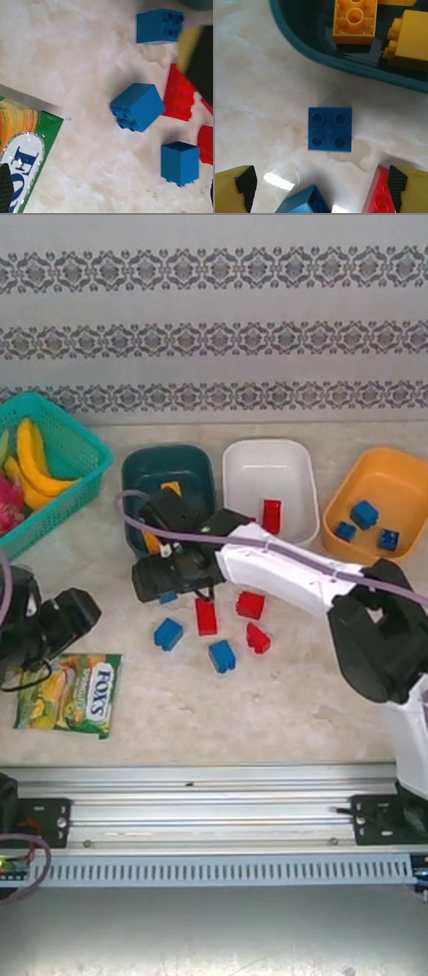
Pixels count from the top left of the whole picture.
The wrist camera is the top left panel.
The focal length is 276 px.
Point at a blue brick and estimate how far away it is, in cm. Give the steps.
Location: (180, 162)
Edges: (180, 142), (180, 186)
Size in pixels = 186 − 142 = 44 px
Physical size ≈ 5.1 cm
Depth = focal length × physical size ÷ size in pixels = 276 × 5.1 ÷ 44 = 32.0 cm
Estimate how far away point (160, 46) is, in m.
0.321
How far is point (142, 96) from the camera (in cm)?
26.5
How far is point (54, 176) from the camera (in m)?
0.247
